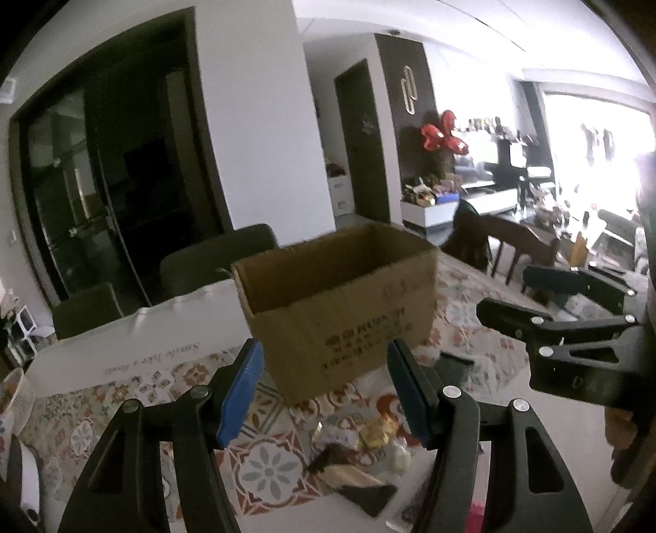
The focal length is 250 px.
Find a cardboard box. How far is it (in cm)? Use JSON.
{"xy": [324, 304], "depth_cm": 23.6}
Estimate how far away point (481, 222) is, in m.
0.619
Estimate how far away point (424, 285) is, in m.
0.286
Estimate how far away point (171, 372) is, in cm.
36.5
